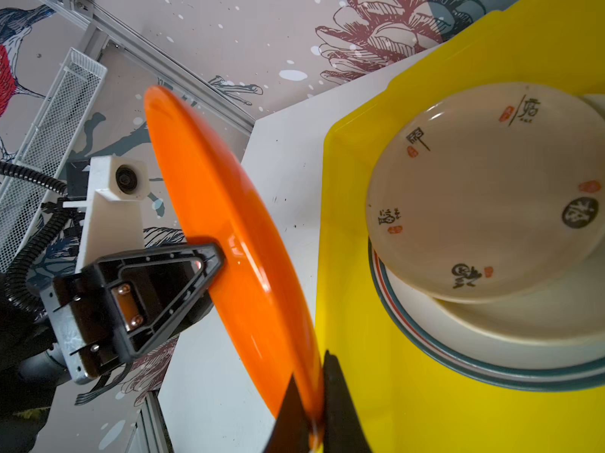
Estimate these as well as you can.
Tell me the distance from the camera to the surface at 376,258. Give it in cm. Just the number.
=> 23.8
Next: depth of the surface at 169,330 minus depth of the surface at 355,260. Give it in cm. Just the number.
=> -7.3
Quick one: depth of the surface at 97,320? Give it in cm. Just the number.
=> 16.8
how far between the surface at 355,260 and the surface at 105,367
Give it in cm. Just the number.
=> 19.6
